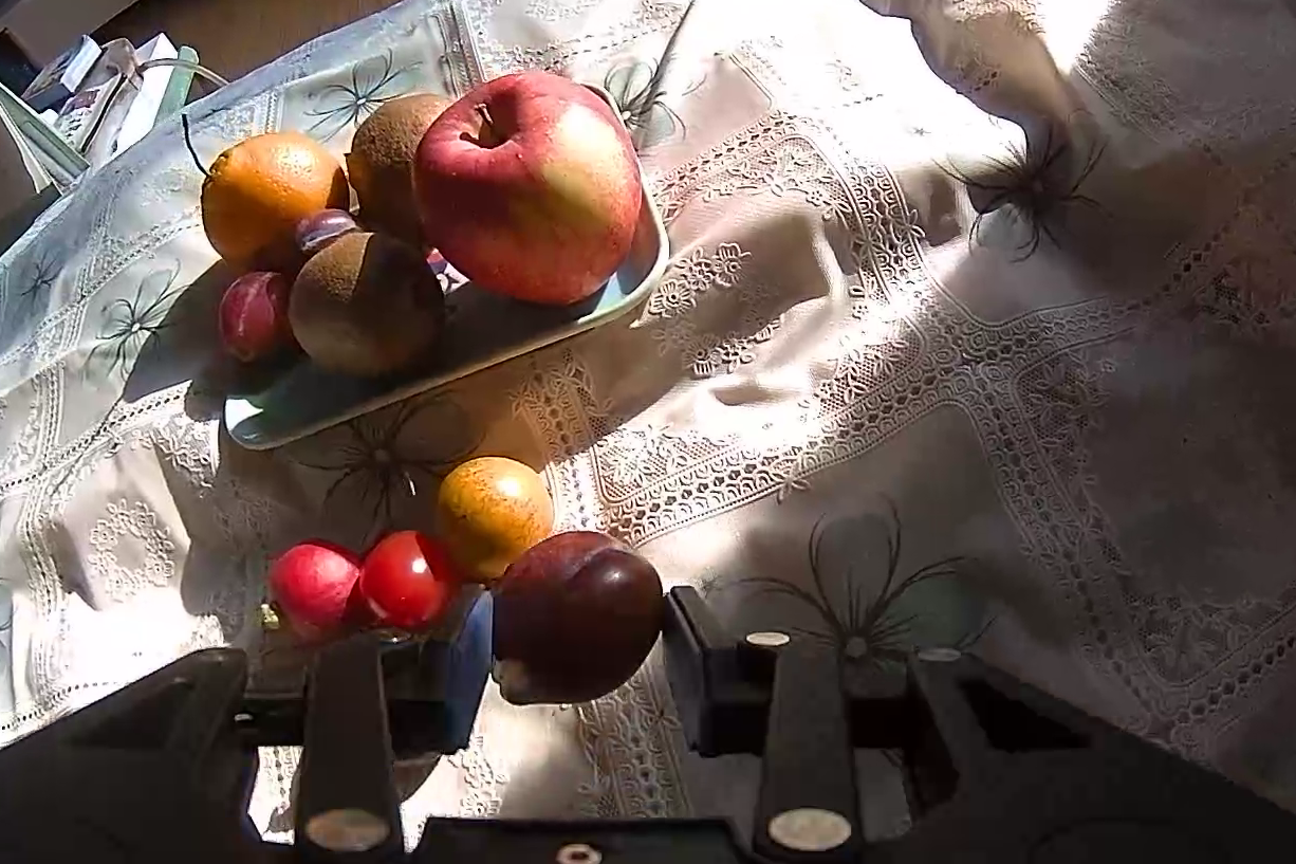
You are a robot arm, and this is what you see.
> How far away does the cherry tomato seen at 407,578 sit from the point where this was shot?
0.242 m
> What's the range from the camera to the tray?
0.278 m
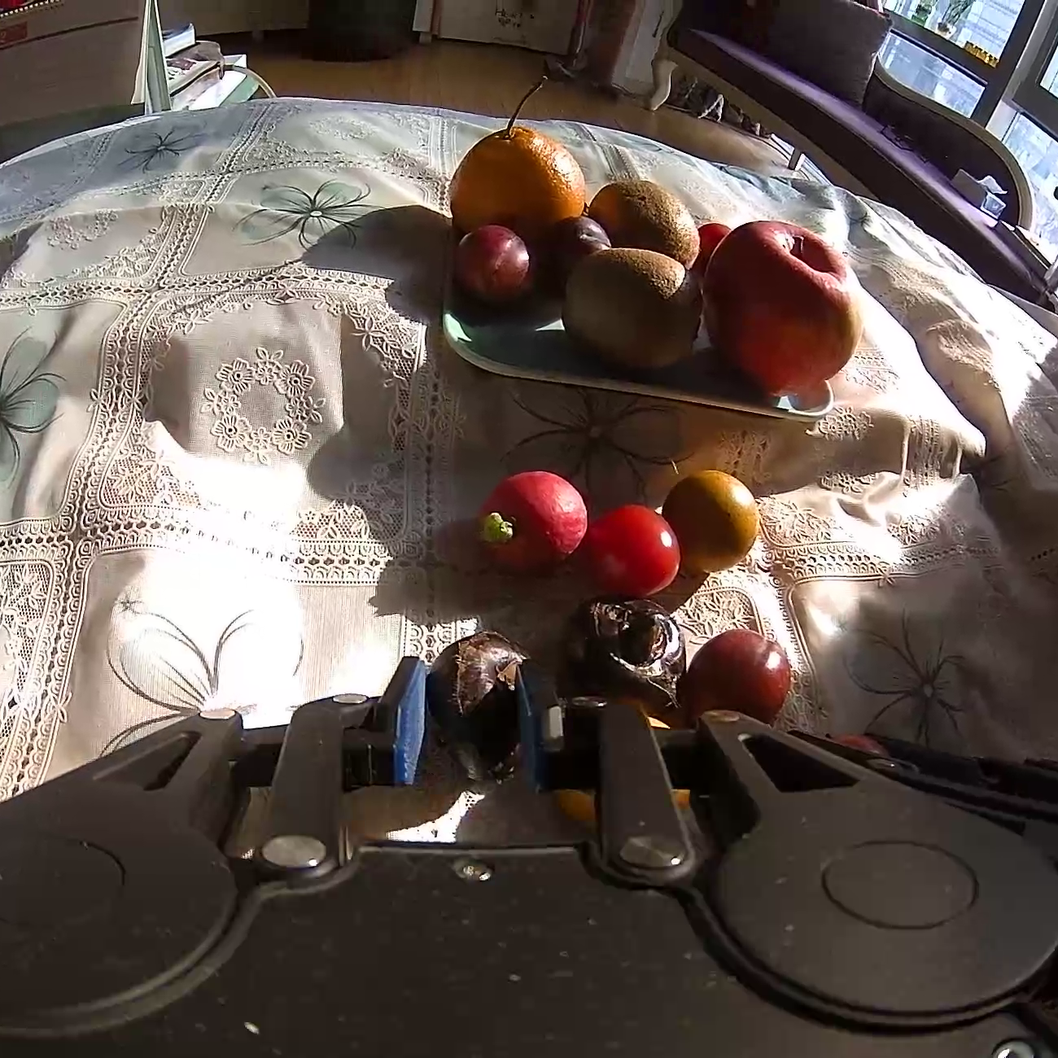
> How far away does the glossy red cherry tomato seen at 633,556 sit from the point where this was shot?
0.200 m
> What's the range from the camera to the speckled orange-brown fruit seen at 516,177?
0.247 m
